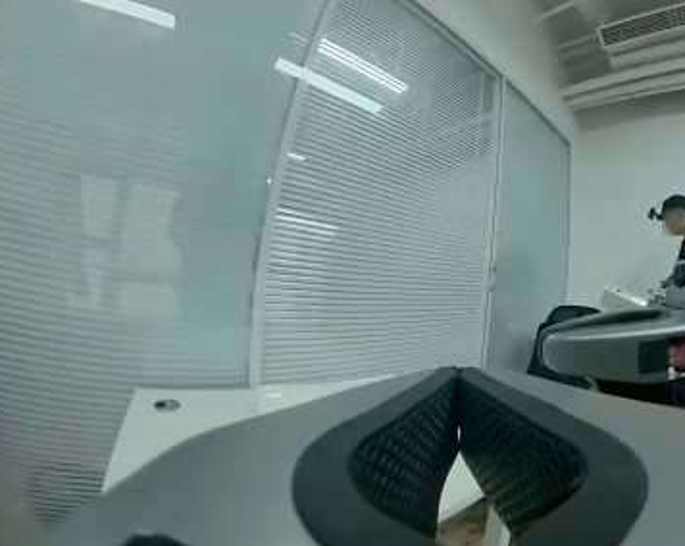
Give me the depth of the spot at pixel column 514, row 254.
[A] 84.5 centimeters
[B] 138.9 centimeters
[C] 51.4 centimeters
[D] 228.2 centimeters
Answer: B
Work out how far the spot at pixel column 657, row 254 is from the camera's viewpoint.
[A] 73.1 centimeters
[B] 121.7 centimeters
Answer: B
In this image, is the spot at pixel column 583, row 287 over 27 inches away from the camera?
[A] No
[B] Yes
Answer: B
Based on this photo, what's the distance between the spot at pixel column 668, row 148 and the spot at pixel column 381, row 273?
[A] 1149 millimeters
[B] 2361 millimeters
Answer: B
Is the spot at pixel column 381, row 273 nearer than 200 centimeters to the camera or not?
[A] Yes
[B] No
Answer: A
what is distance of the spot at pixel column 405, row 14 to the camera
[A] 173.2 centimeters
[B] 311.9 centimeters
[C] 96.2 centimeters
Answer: C
